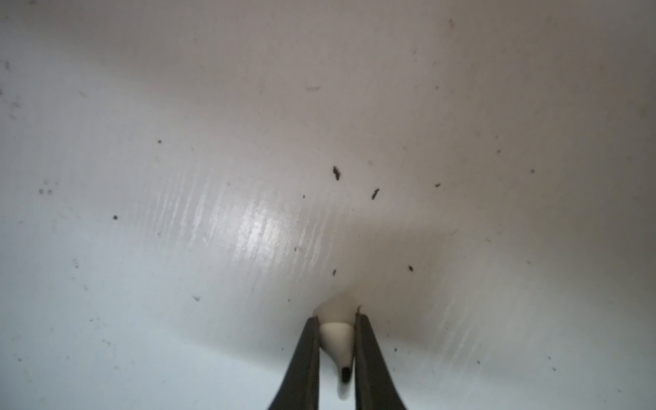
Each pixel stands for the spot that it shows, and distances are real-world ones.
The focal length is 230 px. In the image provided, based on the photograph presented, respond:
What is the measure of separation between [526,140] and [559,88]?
18mm

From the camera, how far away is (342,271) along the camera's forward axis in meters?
0.093

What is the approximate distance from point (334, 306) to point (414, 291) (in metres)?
0.033

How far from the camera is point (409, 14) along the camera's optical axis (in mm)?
74

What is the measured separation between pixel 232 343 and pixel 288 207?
63 mm

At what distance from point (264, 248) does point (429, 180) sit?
68mm

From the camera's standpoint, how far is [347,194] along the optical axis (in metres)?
0.086

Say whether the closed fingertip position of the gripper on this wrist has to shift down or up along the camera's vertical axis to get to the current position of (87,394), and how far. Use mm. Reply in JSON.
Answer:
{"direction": "down", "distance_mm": 33}

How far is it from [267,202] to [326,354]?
6.7 centimetres

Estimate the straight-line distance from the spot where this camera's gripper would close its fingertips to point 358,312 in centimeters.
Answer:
1.2

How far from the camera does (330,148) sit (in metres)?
0.082

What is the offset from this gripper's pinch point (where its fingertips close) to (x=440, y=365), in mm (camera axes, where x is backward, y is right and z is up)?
(-6, 46, -18)

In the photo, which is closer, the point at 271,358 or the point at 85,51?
the point at 85,51

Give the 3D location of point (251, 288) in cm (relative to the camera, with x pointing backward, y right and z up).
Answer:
(-9.4, -3.5, -3.5)

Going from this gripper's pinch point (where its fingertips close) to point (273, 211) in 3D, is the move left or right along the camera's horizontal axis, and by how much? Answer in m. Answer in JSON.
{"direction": "left", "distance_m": 0.023}

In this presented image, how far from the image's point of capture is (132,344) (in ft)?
0.325

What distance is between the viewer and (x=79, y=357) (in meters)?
0.101

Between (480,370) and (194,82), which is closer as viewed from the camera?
(194,82)

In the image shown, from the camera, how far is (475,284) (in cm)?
9.2

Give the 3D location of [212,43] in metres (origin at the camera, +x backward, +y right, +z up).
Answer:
(-0.076, -0.041, 0.048)

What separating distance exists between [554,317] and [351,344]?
0.084m

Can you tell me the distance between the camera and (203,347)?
10.0 cm

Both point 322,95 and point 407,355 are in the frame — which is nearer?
point 322,95

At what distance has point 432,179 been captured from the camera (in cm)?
8.4

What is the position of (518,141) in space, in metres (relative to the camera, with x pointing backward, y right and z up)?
(-0.081, 0.064, 0.019)
